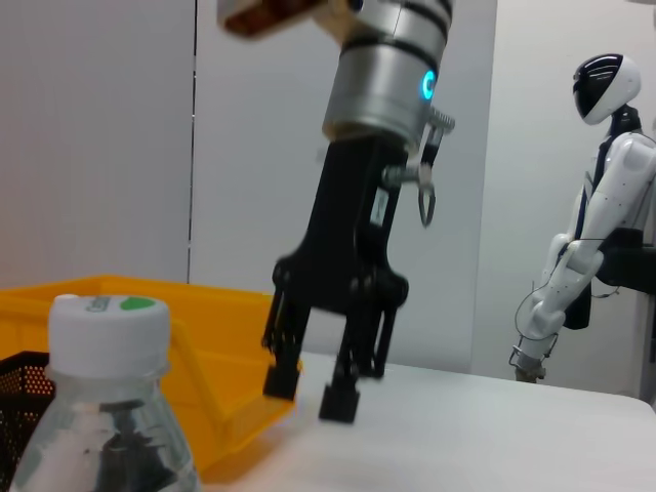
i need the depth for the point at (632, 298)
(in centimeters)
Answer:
241.9 cm.
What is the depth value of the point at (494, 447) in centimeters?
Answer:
55.3 cm.
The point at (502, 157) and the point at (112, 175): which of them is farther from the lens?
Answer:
The point at (502, 157).
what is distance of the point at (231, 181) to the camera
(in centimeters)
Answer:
86.3 cm.
